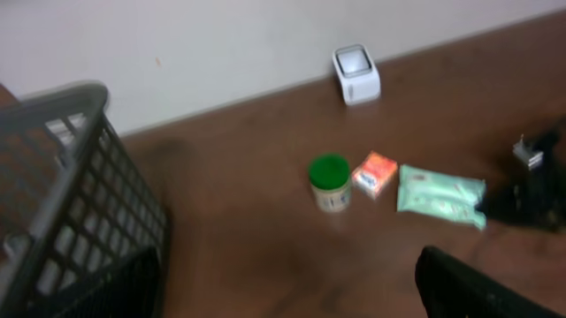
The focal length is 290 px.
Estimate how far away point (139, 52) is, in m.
0.653
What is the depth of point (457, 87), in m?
0.656
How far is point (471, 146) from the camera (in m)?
0.537
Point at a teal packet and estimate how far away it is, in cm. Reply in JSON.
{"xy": [458, 189], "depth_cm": 46.2}
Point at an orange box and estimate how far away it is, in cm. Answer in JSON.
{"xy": [372, 175], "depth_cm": 50.5}
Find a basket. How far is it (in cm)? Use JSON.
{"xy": [83, 216], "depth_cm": 30.1}
